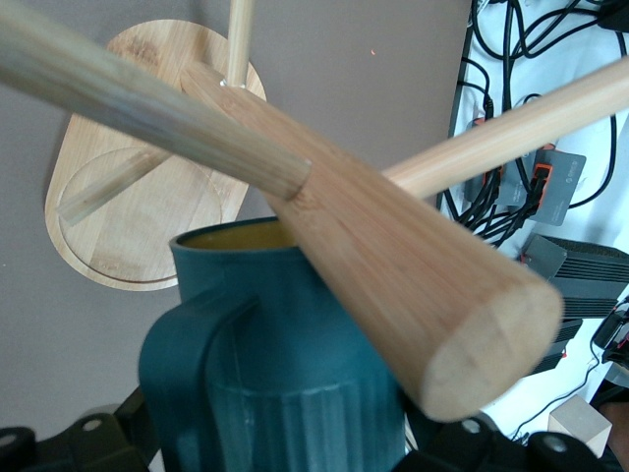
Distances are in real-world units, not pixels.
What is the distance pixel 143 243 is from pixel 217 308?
0.260 meters

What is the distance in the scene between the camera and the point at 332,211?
71mm

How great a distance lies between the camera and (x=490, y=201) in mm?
406

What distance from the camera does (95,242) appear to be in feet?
0.987

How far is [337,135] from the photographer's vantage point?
0.352 metres

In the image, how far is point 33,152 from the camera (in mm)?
264

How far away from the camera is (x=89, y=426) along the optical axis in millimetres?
102

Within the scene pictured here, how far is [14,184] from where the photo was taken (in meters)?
0.268

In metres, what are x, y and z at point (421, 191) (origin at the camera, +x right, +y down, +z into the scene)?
(0.022, -0.011, 0.082)

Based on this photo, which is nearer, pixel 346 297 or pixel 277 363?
pixel 346 297

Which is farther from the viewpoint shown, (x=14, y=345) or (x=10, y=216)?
(x=14, y=345)

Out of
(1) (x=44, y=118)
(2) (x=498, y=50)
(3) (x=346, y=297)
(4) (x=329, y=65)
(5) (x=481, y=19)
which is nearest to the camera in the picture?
(3) (x=346, y=297)

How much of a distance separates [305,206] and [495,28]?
395 mm

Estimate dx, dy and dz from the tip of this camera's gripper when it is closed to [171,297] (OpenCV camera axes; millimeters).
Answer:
(-129, -8, 198)

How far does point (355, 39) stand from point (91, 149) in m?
0.223

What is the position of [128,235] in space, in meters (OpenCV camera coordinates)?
(-0.154, -0.004, 0.308)

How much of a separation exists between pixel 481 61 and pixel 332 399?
391 millimetres

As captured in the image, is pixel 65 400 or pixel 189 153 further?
pixel 65 400

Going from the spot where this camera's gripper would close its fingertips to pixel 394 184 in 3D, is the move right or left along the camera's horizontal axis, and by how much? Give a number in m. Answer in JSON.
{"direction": "right", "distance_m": 0.025}

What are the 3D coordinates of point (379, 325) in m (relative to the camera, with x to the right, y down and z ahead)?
(0.009, 0.012, 0.055)

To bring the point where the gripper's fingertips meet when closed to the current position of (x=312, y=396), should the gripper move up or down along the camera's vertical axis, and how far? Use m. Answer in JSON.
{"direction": "up", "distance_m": 0.022}

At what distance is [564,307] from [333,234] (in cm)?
64.8

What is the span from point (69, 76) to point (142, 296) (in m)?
0.337

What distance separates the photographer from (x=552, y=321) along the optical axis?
5.2 cm

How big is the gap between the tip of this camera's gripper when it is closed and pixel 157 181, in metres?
0.207

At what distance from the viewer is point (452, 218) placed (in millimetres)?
455

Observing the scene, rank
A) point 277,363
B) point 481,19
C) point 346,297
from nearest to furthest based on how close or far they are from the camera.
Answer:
point 346,297, point 277,363, point 481,19
